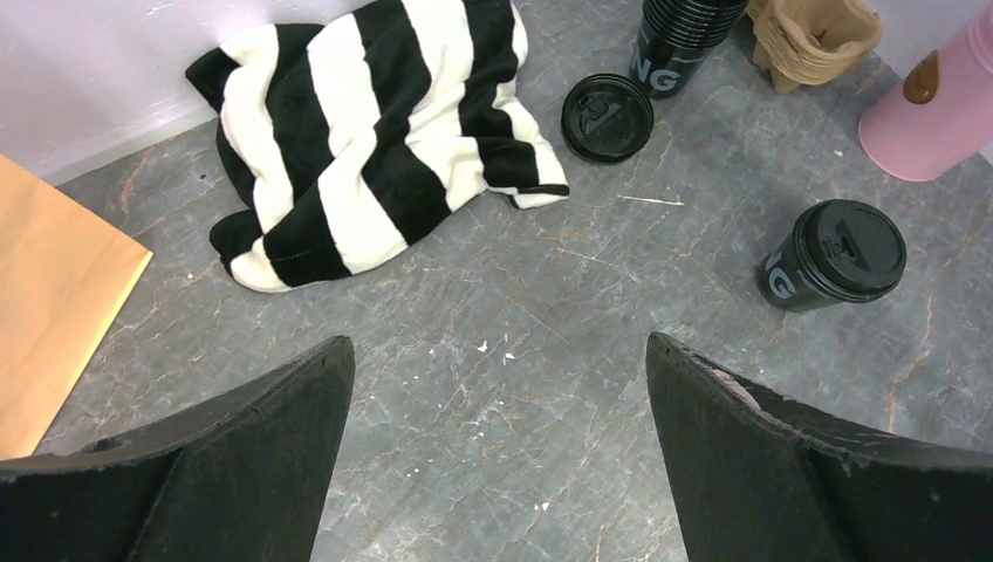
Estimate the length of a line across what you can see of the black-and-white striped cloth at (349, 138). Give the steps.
Physical size ≈ 29.3 cm
Opposite edges: (226, 173), (515, 92)
Size in pixels = √((515 − 226)² + (173 − 92)²) = 300 px
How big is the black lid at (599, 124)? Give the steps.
Physical size ≈ 9.5 cm
Opposite edges: (574, 150), (637, 87)
Size in pixels = √((637 − 574)² + (150 − 87)²) = 89 px
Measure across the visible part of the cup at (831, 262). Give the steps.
Physical size ≈ 8.2 cm
Opposite edges: (822, 202), (837, 302)
Size in pixels = √((837 − 822)² + (302 − 202)²) = 101 px
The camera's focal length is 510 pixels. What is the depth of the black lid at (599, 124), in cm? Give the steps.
Distance = focal length × physical size ÷ size in pixels = 510 × 9.5 ÷ 89 = 54.4 cm
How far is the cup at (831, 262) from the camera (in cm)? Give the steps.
Distance = focal length × physical size ÷ size in pixels = 510 × 8.2 ÷ 101 = 41.4 cm
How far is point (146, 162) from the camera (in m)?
0.497
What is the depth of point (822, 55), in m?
0.509
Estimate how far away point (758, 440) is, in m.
0.083
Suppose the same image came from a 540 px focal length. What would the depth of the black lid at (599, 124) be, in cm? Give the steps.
Distance = focal length × physical size ÷ size in pixels = 540 × 9.5 ÷ 89 = 57.6 cm
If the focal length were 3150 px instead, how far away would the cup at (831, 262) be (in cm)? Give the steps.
Distance = focal length × physical size ÷ size in pixels = 3150 × 8.2 ÷ 101 = 255.7 cm
